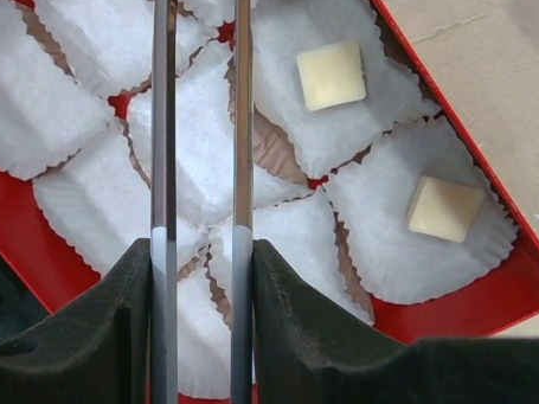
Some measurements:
Would you need to slide right to line up with the red box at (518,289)? Yes or no?

yes

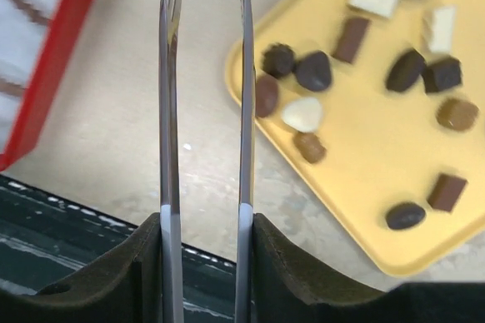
Would you need to slide right to line up with the yellow tray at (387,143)? Yes or no?

yes

